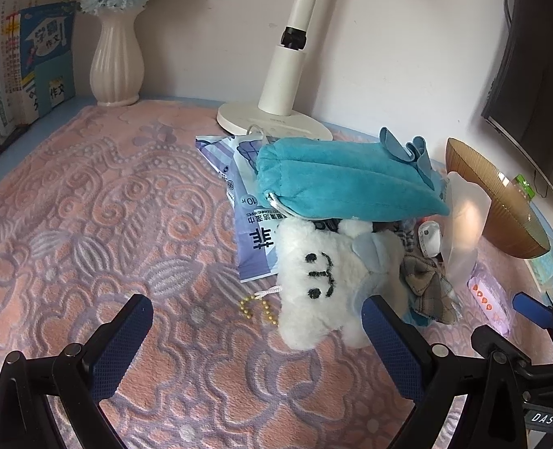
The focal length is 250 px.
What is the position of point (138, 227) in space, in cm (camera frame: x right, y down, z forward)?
(-9.5, 0.2, 15.4)

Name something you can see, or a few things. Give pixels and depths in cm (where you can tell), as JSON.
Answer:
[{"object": "small gold bead chain", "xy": [266, 310]}, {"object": "white plush toy", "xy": [323, 278], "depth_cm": 12.6}, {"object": "white lamp", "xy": [274, 123], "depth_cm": 29.8}, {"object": "flat blue-printed wipes packet", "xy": [250, 213], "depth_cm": 15.2}, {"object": "teal plush pouch", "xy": [344, 180], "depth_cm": 13.8}]

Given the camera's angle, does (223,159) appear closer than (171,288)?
No

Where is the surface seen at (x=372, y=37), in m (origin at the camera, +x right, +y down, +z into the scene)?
(0.171, -0.313, 0.312)

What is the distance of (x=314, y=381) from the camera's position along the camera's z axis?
0.12 meters

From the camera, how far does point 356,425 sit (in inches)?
3.88

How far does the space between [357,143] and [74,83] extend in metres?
0.53

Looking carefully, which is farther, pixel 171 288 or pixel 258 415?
pixel 171 288

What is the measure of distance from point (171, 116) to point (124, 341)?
278 mm

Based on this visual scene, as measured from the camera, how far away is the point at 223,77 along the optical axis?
0.36 m

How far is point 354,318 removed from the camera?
125 mm

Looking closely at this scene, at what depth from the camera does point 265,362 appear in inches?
4.67

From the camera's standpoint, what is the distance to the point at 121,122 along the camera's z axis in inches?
9.56

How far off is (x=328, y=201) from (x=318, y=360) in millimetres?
91

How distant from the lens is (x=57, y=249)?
11.7 centimetres

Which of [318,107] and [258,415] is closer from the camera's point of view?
[258,415]

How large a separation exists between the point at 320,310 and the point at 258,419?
6.5 cm

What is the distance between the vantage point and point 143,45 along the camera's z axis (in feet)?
0.98
